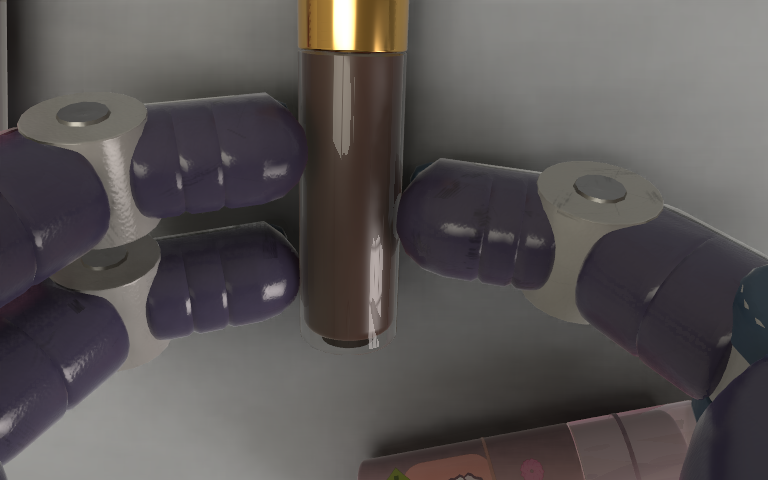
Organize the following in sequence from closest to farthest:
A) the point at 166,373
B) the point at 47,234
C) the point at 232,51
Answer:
the point at 47,234
the point at 232,51
the point at 166,373

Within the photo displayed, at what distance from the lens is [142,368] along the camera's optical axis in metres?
0.138

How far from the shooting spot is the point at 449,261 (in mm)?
106

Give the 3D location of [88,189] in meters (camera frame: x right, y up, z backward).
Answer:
(-0.036, 0.006, -0.087)

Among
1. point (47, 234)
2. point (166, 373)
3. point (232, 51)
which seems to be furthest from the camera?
point (166, 373)

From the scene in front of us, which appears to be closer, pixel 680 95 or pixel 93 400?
pixel 680 95

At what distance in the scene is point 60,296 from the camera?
98 mm

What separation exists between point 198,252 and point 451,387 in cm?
5.7

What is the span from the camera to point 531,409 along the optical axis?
13.9cm

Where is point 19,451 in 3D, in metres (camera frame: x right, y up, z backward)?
(-0.047, -0.027, -0.092)

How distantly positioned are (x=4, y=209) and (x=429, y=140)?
0.067 meters

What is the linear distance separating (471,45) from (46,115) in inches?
2.54

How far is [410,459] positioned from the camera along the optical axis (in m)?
0.132

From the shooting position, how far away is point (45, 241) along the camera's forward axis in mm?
83

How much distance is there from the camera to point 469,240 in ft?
0.341

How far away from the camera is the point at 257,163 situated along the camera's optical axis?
0.320 feet

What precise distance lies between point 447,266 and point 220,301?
1.38 inches

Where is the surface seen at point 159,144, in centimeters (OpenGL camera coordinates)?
(-2.9, 1.3, -9.3)

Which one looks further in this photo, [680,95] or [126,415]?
[126,415]

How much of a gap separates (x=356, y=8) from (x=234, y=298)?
0.153 ft

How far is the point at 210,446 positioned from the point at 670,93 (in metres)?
0.109

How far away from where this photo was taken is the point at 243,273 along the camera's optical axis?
0.360ft

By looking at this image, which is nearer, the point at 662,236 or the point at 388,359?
the point at 662,236
